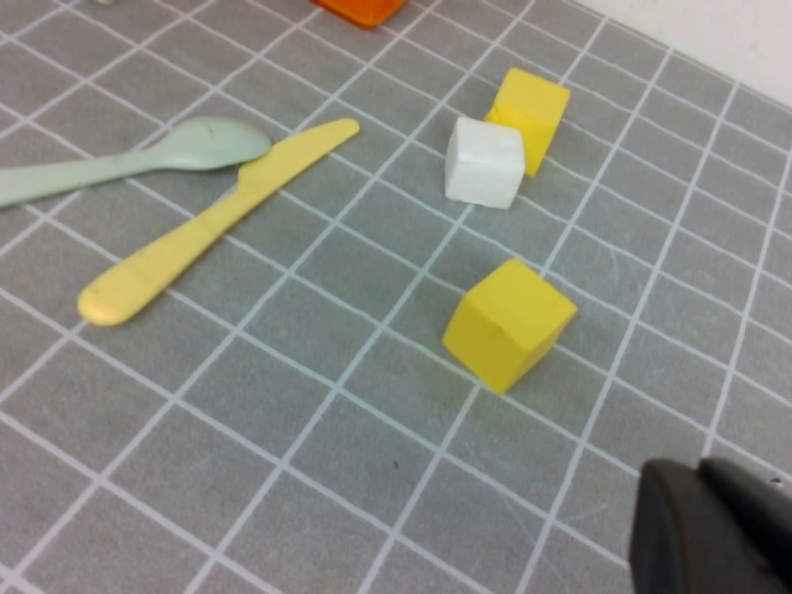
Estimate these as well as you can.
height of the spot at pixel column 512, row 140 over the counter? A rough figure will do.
3 cm
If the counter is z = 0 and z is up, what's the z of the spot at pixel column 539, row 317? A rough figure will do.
4 cm
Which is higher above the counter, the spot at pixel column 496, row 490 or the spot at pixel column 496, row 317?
the spot at pixel column 496, row 317
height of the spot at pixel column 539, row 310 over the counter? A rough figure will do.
4 cm
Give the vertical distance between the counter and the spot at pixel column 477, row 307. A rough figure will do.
4 cm
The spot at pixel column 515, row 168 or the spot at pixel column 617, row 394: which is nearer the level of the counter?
the spot at pixel column 617, row 394
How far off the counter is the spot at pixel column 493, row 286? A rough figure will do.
4 cm
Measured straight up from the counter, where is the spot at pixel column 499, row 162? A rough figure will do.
3 cm
